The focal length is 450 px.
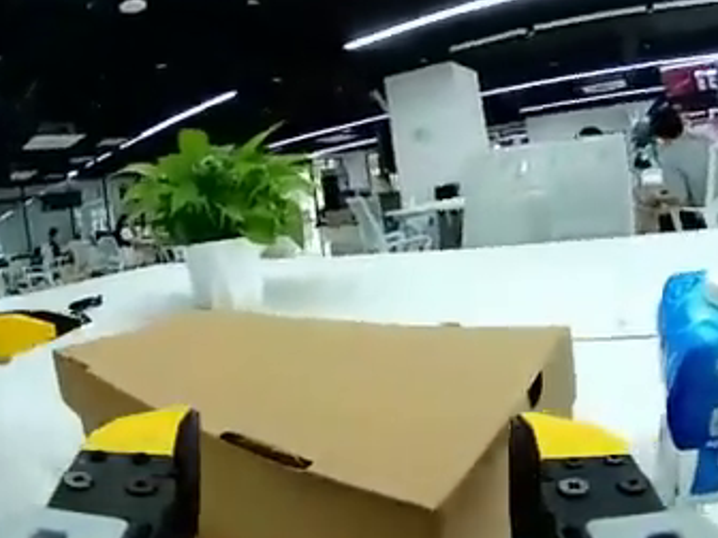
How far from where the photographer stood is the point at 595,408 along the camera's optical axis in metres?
0.287

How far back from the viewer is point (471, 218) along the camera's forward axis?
116.3 centimetres

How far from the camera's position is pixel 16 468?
0.264m

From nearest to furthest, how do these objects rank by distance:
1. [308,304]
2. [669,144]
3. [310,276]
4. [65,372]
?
1. [65,372]
2. [308,304]
3. [310,276]
4. [669,144]

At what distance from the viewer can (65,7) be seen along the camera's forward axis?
2.367 m

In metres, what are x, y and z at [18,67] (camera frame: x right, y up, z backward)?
(-3.102, 1.734, -2.900)

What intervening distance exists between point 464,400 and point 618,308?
415mm

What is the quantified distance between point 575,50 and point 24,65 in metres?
6.189

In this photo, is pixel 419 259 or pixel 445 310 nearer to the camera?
pixel 445 310

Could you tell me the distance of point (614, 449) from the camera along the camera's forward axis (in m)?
0.080

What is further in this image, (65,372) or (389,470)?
(65,372)

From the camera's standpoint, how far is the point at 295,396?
0.181 meters

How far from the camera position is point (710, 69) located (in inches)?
88.13

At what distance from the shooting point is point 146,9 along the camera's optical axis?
9.083 feet

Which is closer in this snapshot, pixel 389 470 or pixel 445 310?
pixel 389 470

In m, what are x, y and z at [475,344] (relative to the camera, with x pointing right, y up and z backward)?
(0.058, -0.038, -0.218)

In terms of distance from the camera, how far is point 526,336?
0.216 metres

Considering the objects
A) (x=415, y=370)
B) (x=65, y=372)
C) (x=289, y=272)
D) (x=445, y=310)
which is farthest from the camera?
(x=289, y=272)

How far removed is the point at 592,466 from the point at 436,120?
588.6 centimetres

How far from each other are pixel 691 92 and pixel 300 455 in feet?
11.638

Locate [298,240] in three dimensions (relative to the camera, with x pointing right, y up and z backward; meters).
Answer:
(-0.114, 0.054, -0.841)

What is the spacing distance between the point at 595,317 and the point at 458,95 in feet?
18.379

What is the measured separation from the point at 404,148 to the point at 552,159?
4.767m
